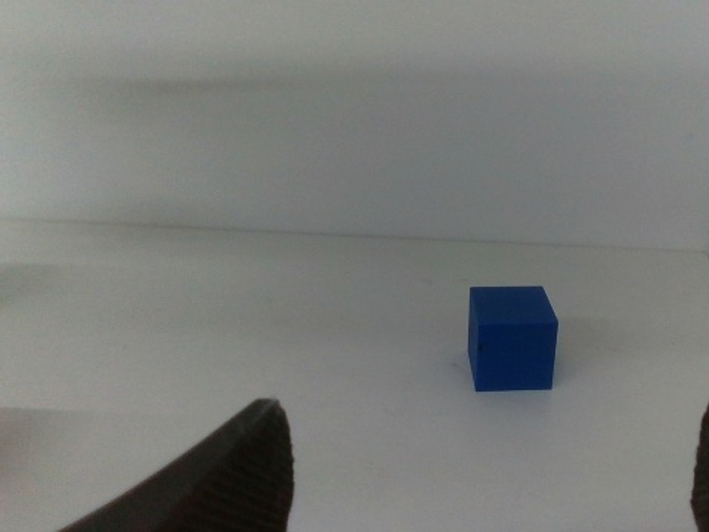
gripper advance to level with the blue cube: 27.6 centimetres
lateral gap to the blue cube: 2.6 centimetres to the right
